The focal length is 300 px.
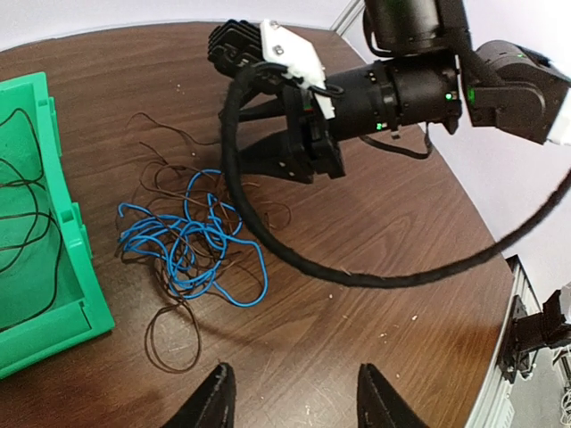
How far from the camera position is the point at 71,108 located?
0.225m

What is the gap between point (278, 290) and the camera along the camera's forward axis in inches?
10.19

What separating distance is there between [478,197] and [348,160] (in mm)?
399

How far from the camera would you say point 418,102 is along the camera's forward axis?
0.641ft

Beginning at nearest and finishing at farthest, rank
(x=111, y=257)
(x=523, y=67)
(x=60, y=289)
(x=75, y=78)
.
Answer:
(x=523, y=67)
(x=60, y=289)
(x=111, y=257)
(x=75, y=78)

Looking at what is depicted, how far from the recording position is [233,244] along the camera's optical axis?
25.6cm

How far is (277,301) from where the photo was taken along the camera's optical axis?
0.830 ft

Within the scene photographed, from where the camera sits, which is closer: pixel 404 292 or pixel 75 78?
pixel 75 78

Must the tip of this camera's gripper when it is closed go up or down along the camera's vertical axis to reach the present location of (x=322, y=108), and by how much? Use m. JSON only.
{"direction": "up", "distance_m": 0.132}

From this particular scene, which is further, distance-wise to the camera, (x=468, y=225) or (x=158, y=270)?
(x=468, y=225)

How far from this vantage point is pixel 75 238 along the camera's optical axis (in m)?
0.125

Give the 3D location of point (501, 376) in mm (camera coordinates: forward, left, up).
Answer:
(375, -350, -258)

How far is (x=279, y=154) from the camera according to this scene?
21.3 cm

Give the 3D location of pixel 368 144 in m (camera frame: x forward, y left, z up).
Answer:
(0.433, -0.114, 0.118)

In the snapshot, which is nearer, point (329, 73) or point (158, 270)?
point (158, 270)

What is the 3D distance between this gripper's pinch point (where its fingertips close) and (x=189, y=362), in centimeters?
13.7

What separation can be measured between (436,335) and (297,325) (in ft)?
0.668

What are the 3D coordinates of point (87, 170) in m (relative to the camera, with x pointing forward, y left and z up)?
(0.214, 0.176, 0.045)

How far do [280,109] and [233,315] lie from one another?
0.184 meters

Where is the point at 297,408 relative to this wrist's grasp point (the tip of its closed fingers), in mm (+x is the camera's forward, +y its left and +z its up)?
(124, -2, -101)

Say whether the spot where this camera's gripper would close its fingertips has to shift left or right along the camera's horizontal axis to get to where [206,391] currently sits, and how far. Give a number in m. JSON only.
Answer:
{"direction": "left", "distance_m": 0.025}

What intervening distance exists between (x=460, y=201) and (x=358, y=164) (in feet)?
0.895

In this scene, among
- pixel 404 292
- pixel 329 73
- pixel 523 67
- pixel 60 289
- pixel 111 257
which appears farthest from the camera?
pixel 329 73

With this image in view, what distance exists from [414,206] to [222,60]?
0.362m

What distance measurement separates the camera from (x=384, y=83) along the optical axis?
196mm

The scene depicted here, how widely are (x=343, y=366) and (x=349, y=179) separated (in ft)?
0.731

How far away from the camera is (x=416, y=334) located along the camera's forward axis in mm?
317
